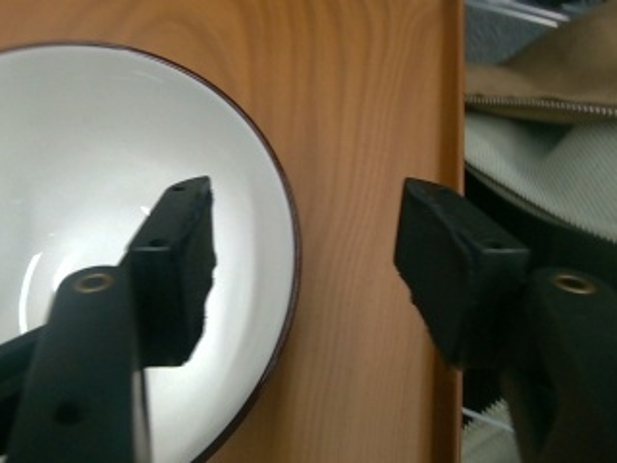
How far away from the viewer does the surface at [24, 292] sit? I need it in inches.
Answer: 5.3
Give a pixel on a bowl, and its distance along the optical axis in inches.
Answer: [14, 174], 4.9 inches
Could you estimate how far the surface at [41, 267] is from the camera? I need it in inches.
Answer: 5.5
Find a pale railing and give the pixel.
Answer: Not found.
